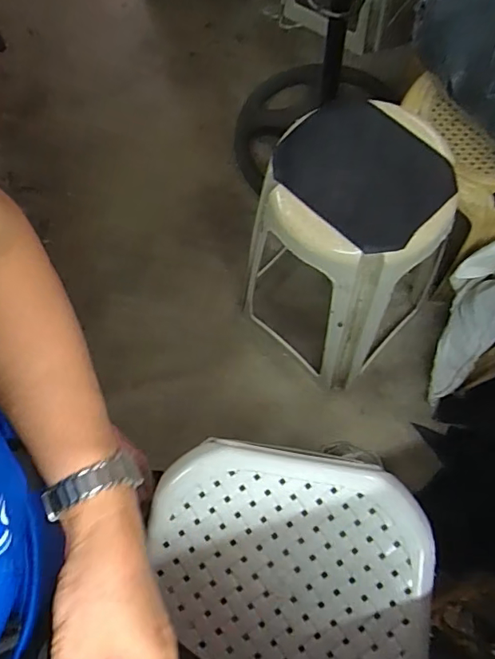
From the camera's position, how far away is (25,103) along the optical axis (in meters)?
1.493

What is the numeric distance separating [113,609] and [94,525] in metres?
0.045

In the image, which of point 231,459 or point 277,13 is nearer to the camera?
point 231,459

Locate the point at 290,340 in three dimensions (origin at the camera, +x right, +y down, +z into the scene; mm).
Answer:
(102, 26, 1211)

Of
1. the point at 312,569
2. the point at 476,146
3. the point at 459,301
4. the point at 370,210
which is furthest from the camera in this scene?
the point at 459,301

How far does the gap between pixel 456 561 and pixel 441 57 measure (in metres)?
0.945

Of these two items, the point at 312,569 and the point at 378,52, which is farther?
the point at 378,52

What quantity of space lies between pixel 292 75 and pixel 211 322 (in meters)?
0.683

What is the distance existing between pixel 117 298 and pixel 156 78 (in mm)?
673

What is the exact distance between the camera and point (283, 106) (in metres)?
1.369

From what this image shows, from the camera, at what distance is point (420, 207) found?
696 millimetres

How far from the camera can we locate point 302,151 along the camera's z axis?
73.2 centimetres

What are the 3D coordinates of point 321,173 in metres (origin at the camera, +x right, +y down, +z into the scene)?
(0.106, -0.223, 0.723)

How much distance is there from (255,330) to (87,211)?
0.599 metres

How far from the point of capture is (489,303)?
0.943 meters

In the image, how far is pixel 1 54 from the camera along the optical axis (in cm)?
156.5

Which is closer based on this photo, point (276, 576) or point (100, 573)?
point (100, 573)

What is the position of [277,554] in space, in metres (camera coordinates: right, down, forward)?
(0.033, 0.250, 0.562)

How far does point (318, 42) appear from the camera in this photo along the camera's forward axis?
142.6 centimetres

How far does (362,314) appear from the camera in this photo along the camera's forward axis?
2.838ft

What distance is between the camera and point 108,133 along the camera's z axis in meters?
1.457

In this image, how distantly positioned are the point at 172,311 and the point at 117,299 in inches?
5.92

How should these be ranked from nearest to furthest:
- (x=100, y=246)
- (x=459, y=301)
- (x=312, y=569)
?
(x=312, y=569) → (x=459, y=301) → (x=100, y=246)
